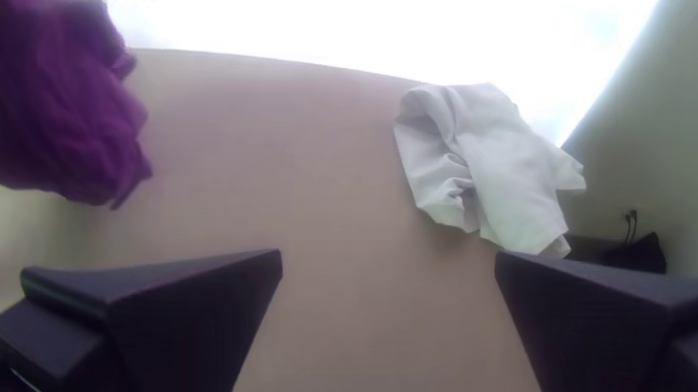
Q1. How far does the camera sit from pixel (534, 73)?
A: 17.5 cm
B: 73.5 cm
C: 28.3 cm
D: 45.6 cm
A1. B

Q2. Check whether the distance from the camera to pixel (441, 103) exceeds 20 cm.
A: Yes
B: No
A2. A

Q3. For pixel (473, 102) and pixel (664, 343), which is farther from the camera?
A: pixel (664, 343)
B: pixel (473, 102)
A3. B

Q4. please estimate depth for pixel (209, 17)
A: 52.8 cm
B: 79.5 cm
A4. B

Q5. Tell me the distance from the viewpoint to pixel (609, 132).
A: 56.4 cm
B: 39.6 cm
C: 80.1 cm
D: 27.9 cm
A5. C

Q6. distance camera pixel (384, 29)
A: 654.7 cm
B: 317.7 cm
C: 154.2 cm
D: 74.8 cm
A6. D

